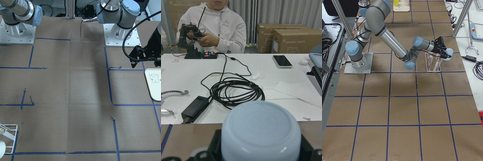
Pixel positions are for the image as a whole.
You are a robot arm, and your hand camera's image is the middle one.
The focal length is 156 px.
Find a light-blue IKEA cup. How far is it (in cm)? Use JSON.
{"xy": [261, 131], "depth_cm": 10.7}
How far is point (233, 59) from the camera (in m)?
0.97
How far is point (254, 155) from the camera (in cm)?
9.3
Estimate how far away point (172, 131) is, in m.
0.40
